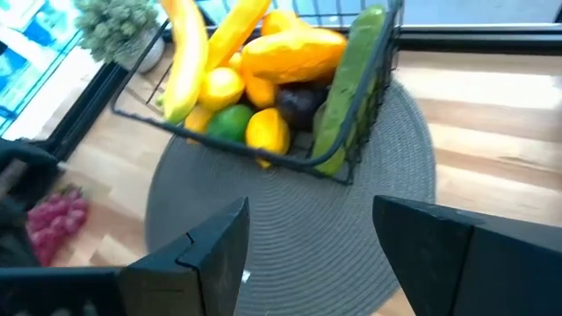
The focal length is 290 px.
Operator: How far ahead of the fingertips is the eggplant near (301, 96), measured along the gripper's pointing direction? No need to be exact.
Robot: 22 centimetres
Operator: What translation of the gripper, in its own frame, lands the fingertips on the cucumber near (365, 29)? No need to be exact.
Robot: right 6 centimetres, then up 8 centimetres, then forward 19 centimetres
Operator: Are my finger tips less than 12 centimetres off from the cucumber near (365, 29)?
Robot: no
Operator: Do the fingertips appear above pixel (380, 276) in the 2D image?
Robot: yes
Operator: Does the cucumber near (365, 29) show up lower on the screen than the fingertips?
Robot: no
